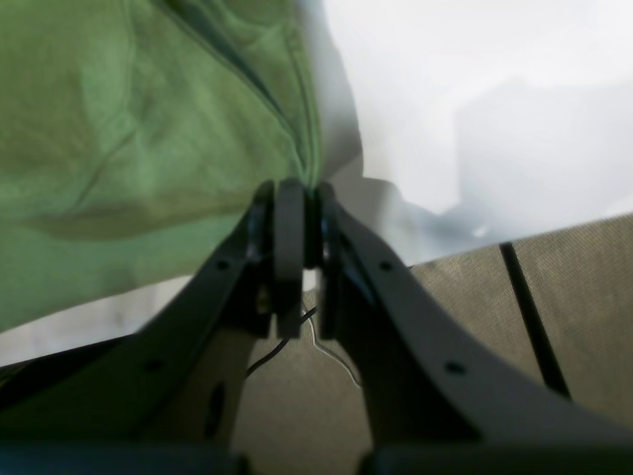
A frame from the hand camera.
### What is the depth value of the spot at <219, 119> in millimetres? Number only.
129

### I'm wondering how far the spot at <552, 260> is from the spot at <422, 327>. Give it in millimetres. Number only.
885

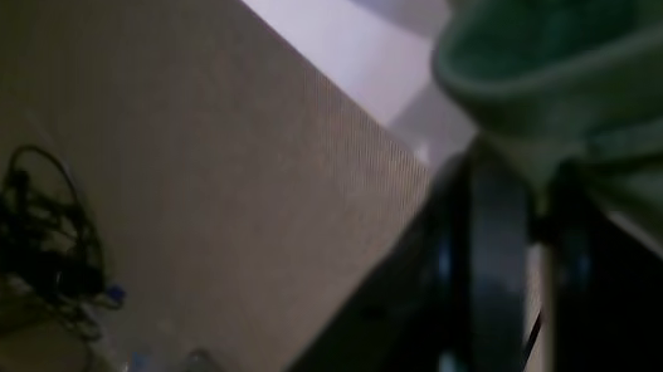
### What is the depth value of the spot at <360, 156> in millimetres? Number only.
1340

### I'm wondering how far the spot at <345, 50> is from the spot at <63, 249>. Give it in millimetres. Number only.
2156

